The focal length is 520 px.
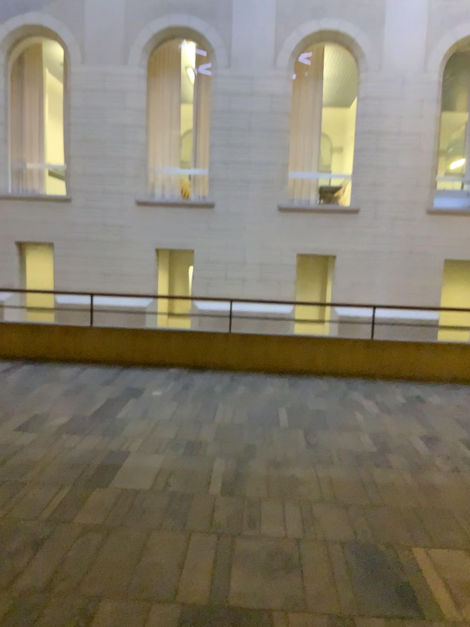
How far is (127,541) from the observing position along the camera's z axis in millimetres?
2725

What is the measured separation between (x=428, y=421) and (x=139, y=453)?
266cm

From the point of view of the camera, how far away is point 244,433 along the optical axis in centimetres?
438

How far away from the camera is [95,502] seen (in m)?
3.11

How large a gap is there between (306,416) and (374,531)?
1983 millimetres

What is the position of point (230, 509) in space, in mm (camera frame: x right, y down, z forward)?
(-23, 1201, 3105)

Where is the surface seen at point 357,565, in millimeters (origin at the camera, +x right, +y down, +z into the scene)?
(610, 1280, 2590)

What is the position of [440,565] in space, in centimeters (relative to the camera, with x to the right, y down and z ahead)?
(104, 130, 263)

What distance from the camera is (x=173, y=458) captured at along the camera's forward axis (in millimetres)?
3807

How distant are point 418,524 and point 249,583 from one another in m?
1.16

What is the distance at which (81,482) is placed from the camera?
335 centimetres

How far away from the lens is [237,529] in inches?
114

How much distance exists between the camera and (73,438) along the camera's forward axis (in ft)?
13.4

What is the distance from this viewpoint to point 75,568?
8.16ft

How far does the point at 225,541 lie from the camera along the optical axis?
2766mm
